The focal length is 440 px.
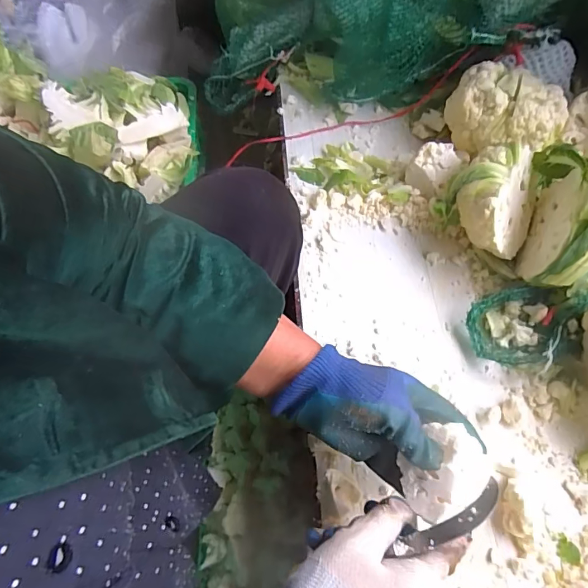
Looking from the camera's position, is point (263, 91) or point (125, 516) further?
point (263, 91)

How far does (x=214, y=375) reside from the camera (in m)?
0.37

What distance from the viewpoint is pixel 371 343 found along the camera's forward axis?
52.1 centimetres

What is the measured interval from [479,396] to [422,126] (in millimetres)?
439

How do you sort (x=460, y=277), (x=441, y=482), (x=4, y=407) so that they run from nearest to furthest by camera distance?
(x=4, y=407) → (x=441, y=482) → (x=460, y=277)

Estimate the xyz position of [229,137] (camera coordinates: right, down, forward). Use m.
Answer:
(-0.182, -0.450, 1.274)

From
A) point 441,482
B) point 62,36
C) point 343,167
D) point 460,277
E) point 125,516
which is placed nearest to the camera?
point 125,516

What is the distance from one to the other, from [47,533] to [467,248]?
1.771 ft

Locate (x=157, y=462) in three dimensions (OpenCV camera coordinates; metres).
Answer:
(-0.105, 0.131, 0.346)

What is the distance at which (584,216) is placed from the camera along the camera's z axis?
0.46 metres

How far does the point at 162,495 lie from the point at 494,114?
0.60 metres

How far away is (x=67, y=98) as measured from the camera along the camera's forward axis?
2.364 feet

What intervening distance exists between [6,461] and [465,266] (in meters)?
0.53

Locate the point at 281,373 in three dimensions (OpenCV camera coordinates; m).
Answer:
(-0.010, 0.066, 0.367)

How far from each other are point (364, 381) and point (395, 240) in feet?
0.98

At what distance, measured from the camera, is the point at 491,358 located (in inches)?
19.28

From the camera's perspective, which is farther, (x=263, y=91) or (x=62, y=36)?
(x=62, y=36)

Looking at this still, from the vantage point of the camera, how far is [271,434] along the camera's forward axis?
2.214ft

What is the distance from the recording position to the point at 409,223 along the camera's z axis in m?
0.61

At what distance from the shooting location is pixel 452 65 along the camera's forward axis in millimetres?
675

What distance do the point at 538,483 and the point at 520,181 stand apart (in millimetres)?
357

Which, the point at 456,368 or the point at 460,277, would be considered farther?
the point at 460,277

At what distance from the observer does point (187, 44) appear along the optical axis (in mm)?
1416
